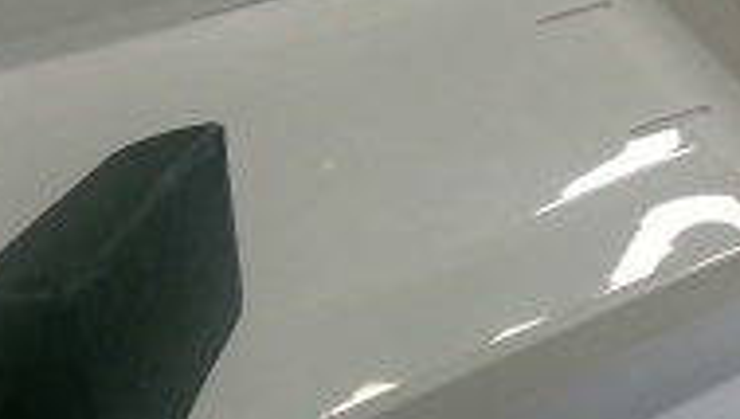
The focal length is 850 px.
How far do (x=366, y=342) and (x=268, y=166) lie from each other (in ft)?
0.238

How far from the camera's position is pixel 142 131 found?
0.295 m

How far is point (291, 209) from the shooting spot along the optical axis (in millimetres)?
273

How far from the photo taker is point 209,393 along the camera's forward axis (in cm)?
23.6

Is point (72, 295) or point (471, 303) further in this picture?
point (471, 303)

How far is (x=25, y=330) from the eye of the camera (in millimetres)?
72

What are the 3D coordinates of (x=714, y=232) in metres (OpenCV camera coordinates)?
(0.112, 0.008, 0.263)

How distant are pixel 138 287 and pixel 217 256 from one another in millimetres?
18

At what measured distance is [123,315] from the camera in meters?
0.079

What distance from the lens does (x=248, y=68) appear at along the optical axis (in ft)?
1.026

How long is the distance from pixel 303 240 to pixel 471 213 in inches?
2.10

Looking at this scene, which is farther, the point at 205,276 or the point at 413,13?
the point at 413,13

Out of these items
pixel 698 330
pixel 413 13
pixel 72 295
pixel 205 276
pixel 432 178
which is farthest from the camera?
pixel 413 13

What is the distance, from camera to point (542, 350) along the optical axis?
20.9 centimetres

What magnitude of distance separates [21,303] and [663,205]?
0.768 ft

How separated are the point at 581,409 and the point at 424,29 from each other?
160 mm

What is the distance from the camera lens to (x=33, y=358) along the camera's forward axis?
7.3cm

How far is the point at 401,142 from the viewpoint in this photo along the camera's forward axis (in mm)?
289

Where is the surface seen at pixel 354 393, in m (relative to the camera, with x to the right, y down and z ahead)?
(-0.003, 0.050, 0.235)

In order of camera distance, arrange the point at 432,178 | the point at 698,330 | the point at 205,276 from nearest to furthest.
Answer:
the point at 205,276, the point at 698,330, the point at 432,178

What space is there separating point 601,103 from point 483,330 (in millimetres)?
103

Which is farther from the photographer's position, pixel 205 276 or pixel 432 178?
pixel 432 178

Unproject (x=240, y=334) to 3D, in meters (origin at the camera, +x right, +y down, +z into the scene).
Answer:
(-0.035, 0.035, 0.247)
